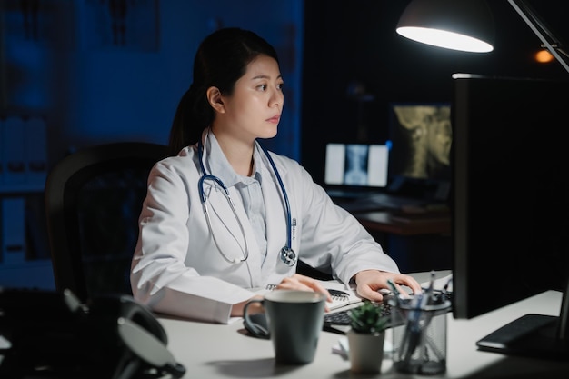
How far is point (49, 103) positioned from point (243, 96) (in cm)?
272

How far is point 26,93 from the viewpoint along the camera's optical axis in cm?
428

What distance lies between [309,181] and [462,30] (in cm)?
59

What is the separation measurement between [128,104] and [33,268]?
3.50ft

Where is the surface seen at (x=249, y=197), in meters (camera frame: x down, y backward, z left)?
(0.02, -1.89, 0.08)

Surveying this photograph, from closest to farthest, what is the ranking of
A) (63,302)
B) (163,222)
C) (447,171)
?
(63,302) → (163,222) → (447,171)

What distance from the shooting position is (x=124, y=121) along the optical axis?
4484 mm

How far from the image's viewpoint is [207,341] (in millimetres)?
1302

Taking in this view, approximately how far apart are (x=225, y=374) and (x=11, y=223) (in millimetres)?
3183

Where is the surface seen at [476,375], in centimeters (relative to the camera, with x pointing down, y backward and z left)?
(27, -114, -28)

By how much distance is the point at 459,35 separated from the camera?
1832 millimetres

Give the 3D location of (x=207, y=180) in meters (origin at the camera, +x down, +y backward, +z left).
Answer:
(-0.02, -1.82, 0.18)

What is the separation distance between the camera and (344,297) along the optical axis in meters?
1.57

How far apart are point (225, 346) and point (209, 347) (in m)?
0.03

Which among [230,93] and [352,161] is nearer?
[230,93]

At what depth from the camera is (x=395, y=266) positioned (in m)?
1.83

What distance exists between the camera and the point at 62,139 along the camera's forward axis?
4.35 meters

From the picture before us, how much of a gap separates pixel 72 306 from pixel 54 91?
353 cm

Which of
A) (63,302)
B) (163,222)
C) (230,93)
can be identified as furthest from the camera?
(230,93)

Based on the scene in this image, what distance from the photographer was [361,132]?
438 centimetres

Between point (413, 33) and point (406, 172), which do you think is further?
point (406, 172)

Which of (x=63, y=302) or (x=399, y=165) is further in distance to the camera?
(x=399, y=165)

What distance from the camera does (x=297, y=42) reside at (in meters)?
4.96
